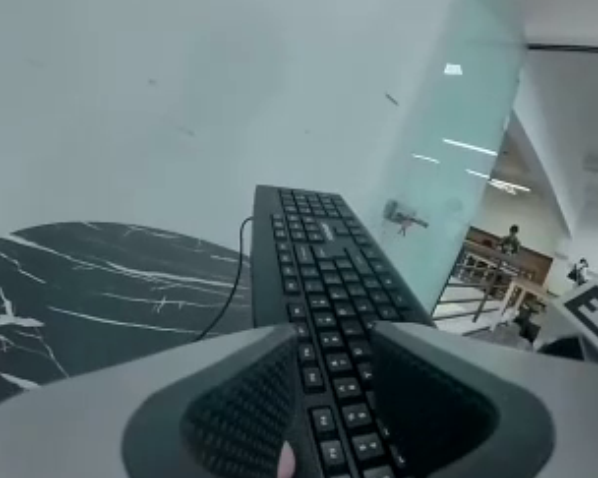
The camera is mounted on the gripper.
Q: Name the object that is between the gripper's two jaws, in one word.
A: Keyboard
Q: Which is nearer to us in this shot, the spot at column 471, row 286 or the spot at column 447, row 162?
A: The spot at column 447, row 162.
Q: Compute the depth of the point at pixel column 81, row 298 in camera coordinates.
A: 426 millimeters.
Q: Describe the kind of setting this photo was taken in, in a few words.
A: Indoors, beside a glass panel
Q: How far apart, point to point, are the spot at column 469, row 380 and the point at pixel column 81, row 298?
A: 528 millimeters.
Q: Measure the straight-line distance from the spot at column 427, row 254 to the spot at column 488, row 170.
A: 701 millimeters.
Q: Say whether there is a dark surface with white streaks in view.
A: Yes, there is a dark surface with white streaks.
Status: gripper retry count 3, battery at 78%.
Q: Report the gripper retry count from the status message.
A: The gripper retry count is 3.
